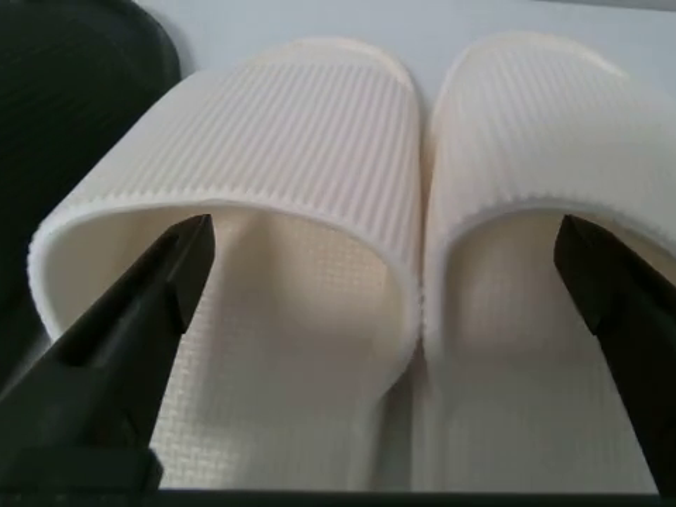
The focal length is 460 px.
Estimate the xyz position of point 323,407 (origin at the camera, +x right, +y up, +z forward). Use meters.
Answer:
(-0.005, -0.048, 0.143)

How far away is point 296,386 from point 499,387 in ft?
0.211

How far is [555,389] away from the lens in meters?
0.142

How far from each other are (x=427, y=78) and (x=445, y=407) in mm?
150

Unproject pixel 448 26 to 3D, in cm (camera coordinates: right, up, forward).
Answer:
(5.5, 11.3, 22.5)

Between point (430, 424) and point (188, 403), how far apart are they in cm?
7.5

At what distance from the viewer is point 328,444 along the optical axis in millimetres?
138

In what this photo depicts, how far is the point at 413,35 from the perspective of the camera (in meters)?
0.224

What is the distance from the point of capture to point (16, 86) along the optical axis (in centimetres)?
15.2

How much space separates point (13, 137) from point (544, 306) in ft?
0.580

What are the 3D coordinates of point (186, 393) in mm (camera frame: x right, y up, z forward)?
(-47, -43, 143)

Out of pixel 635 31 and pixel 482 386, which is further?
pixel 635 31

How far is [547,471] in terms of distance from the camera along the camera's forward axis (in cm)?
13.2

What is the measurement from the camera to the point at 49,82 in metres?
0.161

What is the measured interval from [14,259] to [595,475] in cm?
18.1

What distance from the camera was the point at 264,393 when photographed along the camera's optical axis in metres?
0.144

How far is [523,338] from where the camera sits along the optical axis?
5.87 inches

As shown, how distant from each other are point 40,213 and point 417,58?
0.560 feet

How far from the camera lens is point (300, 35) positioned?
0.230 m

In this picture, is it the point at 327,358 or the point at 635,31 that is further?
the point at 635,31
